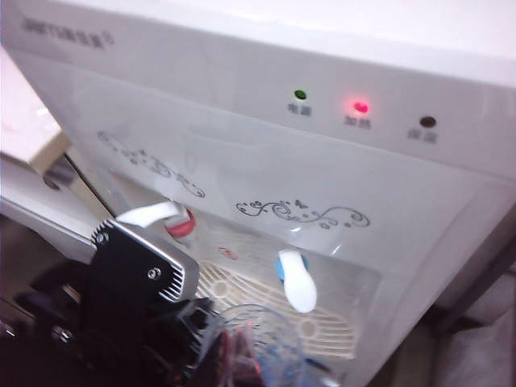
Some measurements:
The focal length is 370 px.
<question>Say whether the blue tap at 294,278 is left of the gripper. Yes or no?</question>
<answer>No.</answer>
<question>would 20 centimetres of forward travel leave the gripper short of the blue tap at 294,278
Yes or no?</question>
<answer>No.</answer>
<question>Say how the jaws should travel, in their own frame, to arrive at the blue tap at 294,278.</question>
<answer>Right by 2.8 centimetres / down by 9.6 centimetres / forward by 11.8 centimetres.</answer>
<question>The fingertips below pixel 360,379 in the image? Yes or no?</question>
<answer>No.</answer>
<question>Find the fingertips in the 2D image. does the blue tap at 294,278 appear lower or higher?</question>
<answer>Higher.</answer>
